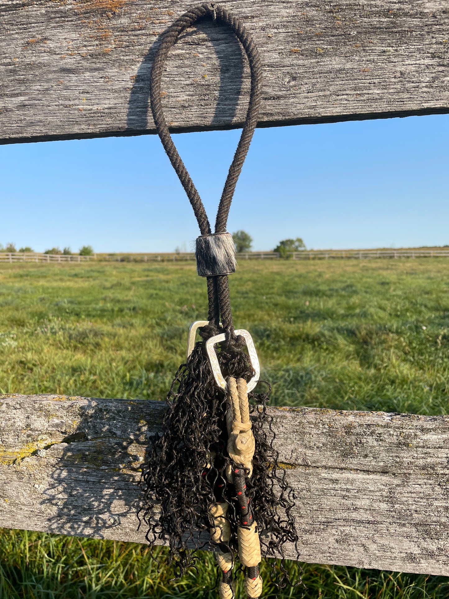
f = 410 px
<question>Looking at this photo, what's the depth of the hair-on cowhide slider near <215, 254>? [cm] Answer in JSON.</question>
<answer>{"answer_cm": 37.4}</answer>
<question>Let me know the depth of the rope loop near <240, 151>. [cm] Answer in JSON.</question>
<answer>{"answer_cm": 38.8}</answer>
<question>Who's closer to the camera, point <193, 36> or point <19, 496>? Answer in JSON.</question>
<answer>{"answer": "point <193, 36>"}</answer>
